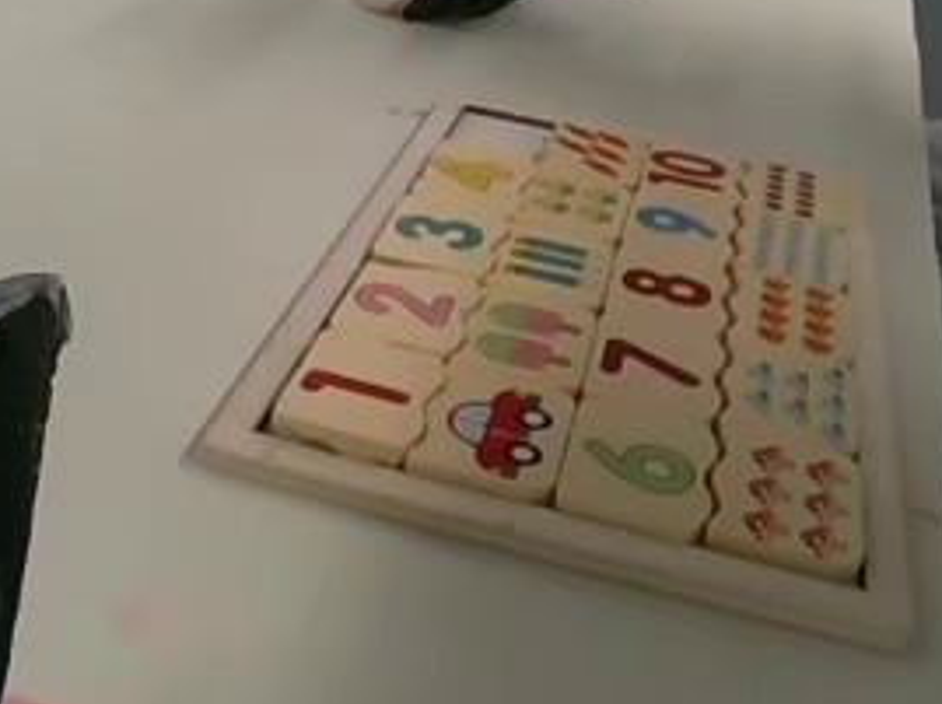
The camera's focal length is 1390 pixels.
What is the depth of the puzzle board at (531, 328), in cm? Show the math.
Physical size ~ 13.1 cm
Endpoints: (315, 273), (888, 420)
Apparent size = sqrt((888 - 315)**2 + (420 - 273)**2) = 592 px
Distance = focal length * physical size / apparent size = 1390 * 13.1 / 592 = 30.8 cm
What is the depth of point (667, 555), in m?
0.250
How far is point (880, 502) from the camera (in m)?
0.273
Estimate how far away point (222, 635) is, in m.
0.223
